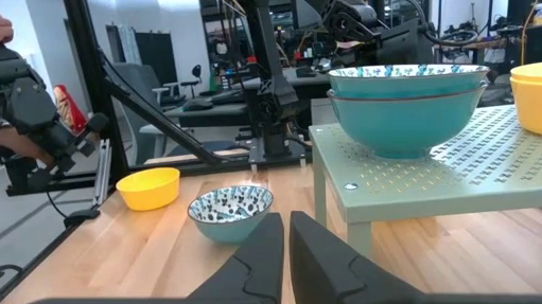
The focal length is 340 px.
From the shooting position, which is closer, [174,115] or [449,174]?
[449,174]

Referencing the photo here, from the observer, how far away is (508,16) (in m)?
4.125

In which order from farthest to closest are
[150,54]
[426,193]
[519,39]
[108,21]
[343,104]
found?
[150,54], [108,21], [519,39], [343,104], [426,193]

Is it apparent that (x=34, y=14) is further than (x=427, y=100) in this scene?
Yes

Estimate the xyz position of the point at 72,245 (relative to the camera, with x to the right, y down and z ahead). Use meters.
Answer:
(-0.313, 0.147, 0.518)

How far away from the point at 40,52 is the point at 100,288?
5.229 metres

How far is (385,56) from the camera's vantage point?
0.547m

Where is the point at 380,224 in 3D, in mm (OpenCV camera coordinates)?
(153, 102, 485)

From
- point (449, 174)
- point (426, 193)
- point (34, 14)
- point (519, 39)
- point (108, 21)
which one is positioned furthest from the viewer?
point (108, 21)

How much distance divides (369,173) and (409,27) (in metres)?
0.358

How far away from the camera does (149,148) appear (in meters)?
1.565

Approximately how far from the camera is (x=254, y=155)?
0.804 m

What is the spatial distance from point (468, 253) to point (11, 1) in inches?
222.16

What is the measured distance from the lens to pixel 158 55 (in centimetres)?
589.5

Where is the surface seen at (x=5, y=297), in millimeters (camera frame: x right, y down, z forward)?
(-335, 184, 407)

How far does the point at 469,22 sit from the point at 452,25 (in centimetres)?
20.1

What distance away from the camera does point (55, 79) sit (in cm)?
469.4

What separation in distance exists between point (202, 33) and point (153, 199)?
5445 mm

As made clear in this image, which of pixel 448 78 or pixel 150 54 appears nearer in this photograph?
pixel 448 78

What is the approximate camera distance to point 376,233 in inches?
18.19

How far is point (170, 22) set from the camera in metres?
5.539

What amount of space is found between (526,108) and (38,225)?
3.098 m

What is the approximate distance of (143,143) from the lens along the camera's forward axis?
1588mm
